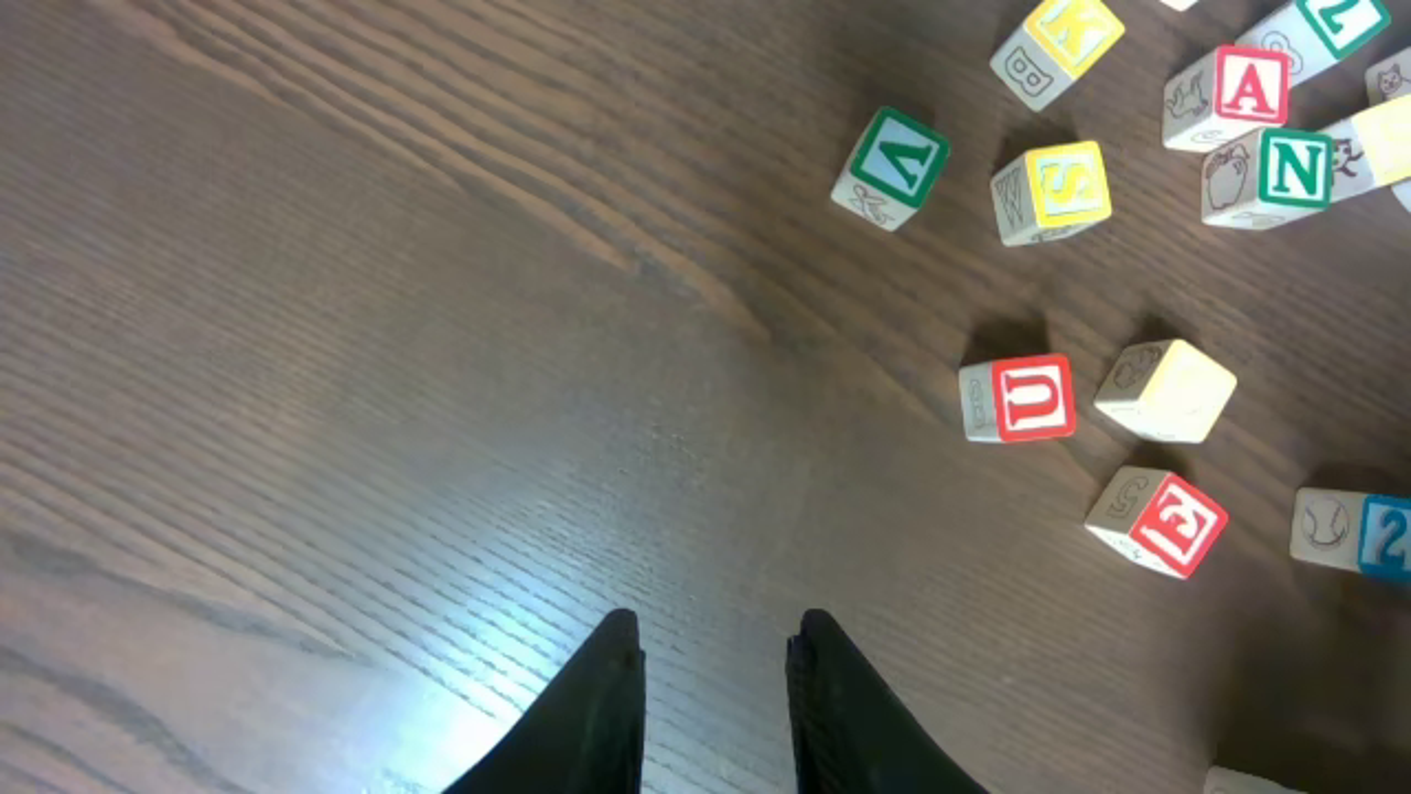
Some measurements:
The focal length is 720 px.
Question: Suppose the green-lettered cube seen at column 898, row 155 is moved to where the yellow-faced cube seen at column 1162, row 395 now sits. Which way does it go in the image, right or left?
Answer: right

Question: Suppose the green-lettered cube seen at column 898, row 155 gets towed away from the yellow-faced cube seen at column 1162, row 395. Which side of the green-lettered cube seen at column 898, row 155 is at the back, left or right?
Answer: right

